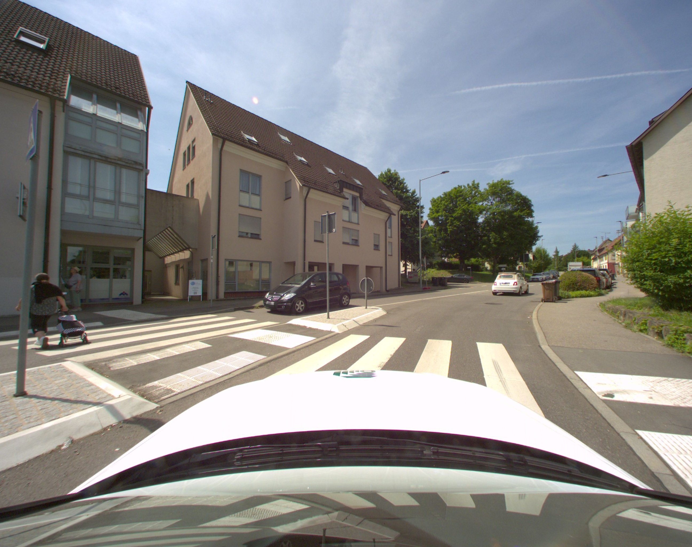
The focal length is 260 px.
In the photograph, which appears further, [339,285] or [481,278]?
[481,278]

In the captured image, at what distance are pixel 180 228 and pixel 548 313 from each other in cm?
1833

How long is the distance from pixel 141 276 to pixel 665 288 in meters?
18.7

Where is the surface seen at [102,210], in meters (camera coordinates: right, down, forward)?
(-9.83, -2.39, 10.24)

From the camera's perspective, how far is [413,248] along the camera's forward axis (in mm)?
29564

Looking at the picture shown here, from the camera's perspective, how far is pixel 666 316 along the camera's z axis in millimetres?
5856

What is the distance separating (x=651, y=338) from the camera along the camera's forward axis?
534 cm

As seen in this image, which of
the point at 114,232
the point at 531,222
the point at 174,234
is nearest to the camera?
the point at 114,232

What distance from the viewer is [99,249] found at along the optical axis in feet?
37.2

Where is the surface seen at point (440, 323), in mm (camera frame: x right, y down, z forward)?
(2662, 1517, 7709)

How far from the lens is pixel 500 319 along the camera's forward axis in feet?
27.1

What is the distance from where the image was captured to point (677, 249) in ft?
20.7

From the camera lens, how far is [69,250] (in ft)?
35.5

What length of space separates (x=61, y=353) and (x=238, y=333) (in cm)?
304

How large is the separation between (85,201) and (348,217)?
46.3 ft

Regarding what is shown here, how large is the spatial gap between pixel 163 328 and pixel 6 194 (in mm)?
7414

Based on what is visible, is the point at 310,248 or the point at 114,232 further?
the point at 310,248

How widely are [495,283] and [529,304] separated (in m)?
5.18

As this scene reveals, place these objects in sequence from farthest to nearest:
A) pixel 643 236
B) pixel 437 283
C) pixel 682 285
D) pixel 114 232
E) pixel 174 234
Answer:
pixel 437 283, pixel 174 234, pixel 114 232, pixel 643 236, pixel 682 285

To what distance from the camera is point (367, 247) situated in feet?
69.3

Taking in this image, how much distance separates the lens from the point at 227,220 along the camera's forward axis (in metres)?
15.0

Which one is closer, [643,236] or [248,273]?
[643,236]

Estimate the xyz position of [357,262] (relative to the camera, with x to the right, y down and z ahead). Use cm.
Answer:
(56, -76, 2033)
